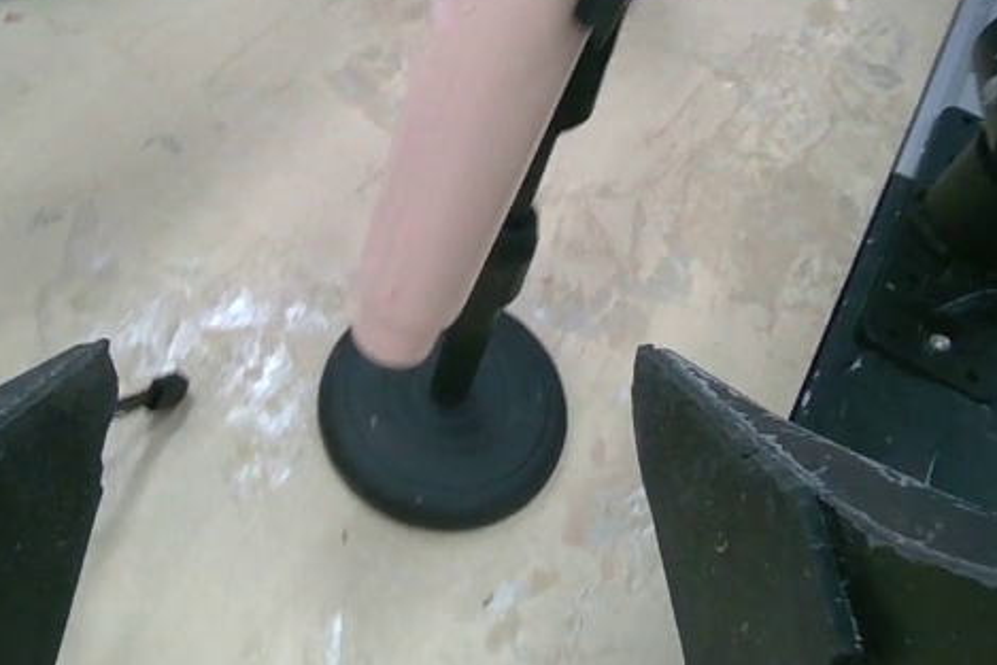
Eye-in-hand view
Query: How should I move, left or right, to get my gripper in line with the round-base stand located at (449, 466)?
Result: right
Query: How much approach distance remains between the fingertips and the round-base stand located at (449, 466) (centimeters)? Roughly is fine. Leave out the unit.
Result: 9
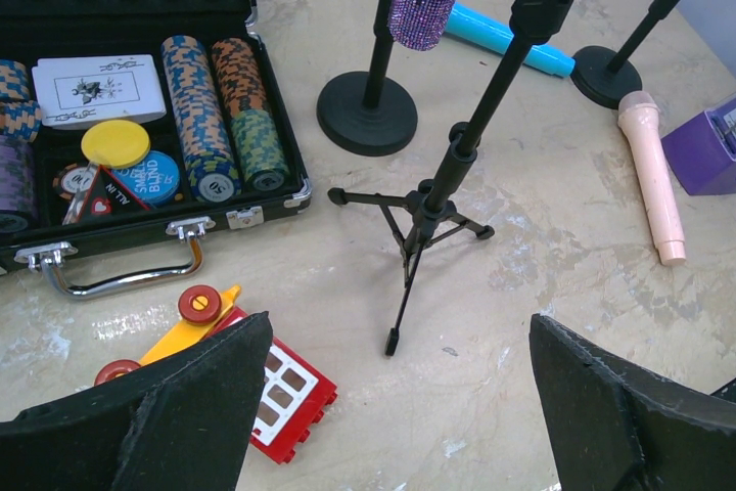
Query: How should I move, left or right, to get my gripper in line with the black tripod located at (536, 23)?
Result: right
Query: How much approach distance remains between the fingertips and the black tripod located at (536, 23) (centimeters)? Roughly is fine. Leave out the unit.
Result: 12
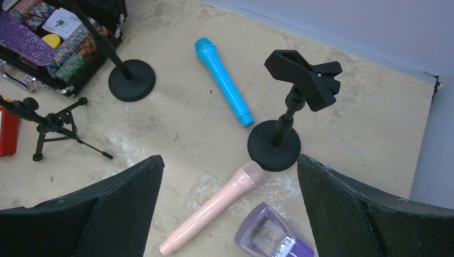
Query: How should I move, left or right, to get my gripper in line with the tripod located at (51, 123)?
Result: left
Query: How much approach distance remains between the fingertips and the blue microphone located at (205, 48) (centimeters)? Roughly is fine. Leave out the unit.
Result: 42
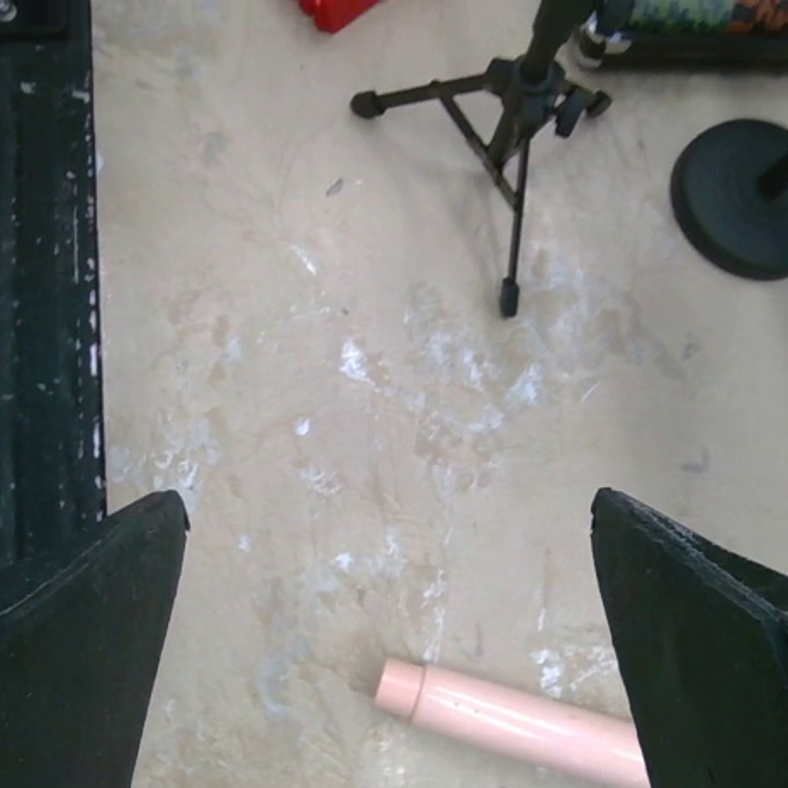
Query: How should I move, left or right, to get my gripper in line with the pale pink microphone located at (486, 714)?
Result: right
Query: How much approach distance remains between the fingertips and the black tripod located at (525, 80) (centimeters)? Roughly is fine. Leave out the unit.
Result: 29
